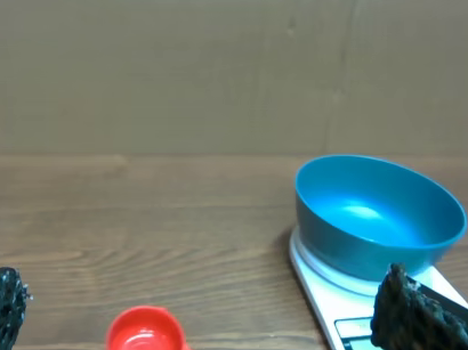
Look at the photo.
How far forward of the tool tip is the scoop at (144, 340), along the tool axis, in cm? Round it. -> Around 15 centimeters.
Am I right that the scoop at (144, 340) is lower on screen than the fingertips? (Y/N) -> Y.
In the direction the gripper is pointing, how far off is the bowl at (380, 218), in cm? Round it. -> Around 30 centimeters.
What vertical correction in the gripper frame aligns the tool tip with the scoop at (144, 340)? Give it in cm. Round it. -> Down: 21 centimeters.
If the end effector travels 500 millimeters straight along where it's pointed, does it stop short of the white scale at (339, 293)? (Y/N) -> N.
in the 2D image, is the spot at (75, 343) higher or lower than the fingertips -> Lower.
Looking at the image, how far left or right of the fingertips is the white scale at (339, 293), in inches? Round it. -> Right: 5 inches.
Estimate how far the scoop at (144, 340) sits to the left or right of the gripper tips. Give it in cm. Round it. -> Left: 5 centimeters.
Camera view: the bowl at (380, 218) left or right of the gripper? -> Right.
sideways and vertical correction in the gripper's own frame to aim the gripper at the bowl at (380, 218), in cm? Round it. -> Right: 21 centimeters; down: 19 centimeters.
